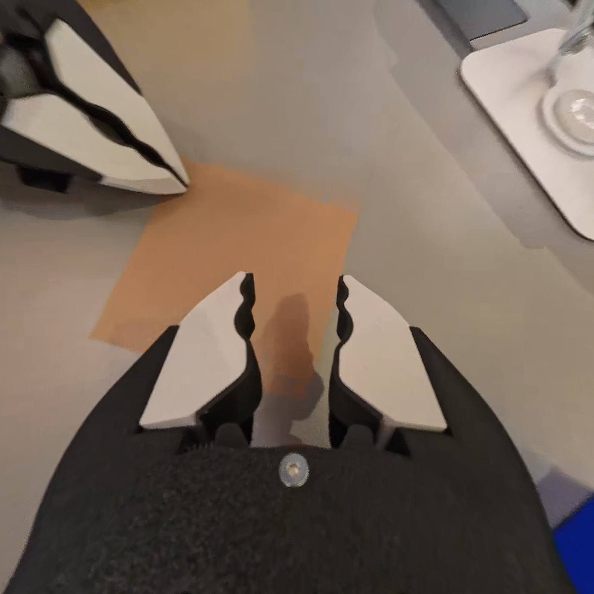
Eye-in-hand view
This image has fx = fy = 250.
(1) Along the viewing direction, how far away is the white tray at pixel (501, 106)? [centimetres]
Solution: Roughly 24.5 cm.
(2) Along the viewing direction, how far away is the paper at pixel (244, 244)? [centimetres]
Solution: Roughly 19.4 cm.
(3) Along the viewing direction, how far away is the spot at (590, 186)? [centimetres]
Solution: Roughly 23.3 cm.
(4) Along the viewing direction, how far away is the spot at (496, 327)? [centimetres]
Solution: Roughly 19.7 cm.
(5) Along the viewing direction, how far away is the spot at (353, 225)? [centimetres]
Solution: Roughly 20.7 cm.
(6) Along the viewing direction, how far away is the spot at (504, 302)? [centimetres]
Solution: Roughly 20.3 cm.
